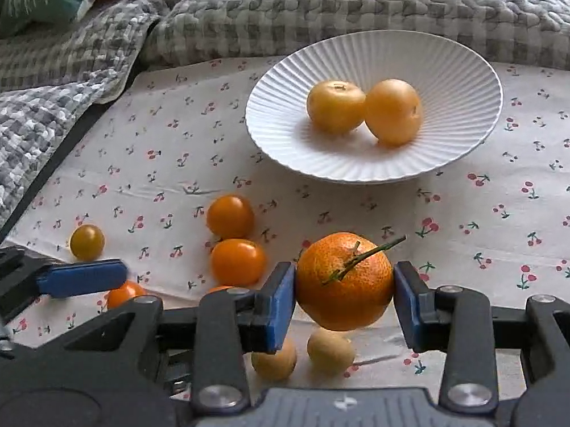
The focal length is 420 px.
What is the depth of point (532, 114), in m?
0.369
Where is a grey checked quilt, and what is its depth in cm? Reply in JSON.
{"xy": [256, 4], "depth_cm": 47.3}
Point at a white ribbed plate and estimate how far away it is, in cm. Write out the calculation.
Pixel: (459, 86)
Endpoints: (246, 117), (502, 96)
Apparent span = sqrt((502 - 246)^2 + (117 - 96)^2) = 257 px
True span ≈ 20.7 cm
Distance = focal length * true span / apparent span = 420 * 20.7 / 257 = 33.8 cm
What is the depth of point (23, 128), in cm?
38.2
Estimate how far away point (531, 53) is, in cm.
41.0
